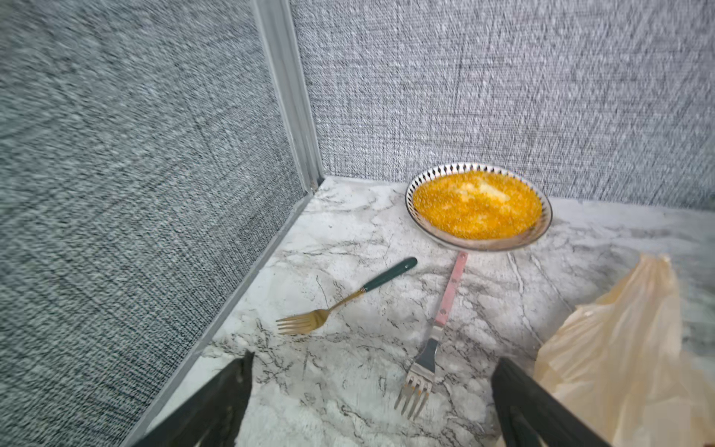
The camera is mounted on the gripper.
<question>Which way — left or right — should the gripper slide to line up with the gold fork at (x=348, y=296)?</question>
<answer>left</answer>
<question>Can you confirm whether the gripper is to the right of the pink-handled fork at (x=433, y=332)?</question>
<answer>No</answer>
